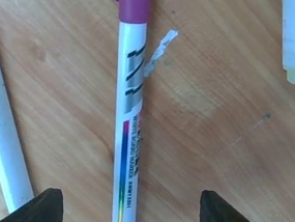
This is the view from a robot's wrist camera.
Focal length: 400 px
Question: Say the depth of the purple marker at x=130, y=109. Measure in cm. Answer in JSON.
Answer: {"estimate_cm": 15.8}

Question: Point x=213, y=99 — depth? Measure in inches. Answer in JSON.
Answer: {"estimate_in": 6.4}

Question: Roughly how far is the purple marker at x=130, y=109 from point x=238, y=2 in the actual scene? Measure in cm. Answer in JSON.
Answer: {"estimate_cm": 5.6}

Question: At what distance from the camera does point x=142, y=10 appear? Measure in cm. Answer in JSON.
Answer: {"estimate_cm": 14.4}

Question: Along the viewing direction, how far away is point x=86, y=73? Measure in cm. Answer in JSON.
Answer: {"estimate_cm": 16.5}

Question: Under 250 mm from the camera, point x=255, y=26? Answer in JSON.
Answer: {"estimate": true}

